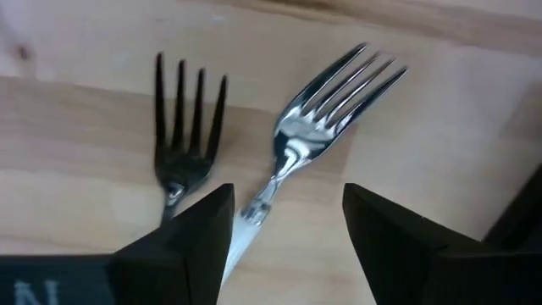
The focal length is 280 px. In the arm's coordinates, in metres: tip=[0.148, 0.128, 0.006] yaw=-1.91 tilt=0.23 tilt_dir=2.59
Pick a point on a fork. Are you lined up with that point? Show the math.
Fork: pixel (311, 125)
Going straight down, the gripper lands at: (294, 177)
Offset right in the image ≈ 0.006 m
Offset up in the image ≈ 0.025 m
Image right, in the arm's axes = (cos(yaw), sin(yaw)) = (cos(-1.91), sin(-1.91)) = (-0.333, -0.943)
Image up, in the arm's axes = (-sin(yaw), cos(yaw)) = (0.943, -0.333)
Move = offset right * image right + offset up * image up = 0.006 * (-0.333, -0.943) + 0.025 * (0.943, -0.333) = (0.022, -0.014) m
Goal = tip + move = (0.148, 0.128) + (0.022, -0.014) = (0.170, 0.114) m
Length of the move = sqrt(0.022^2 + (-0.014)^2) = 0.026 m
Lined up (within 0.02 m)? 0.026 >= 0.02, so no
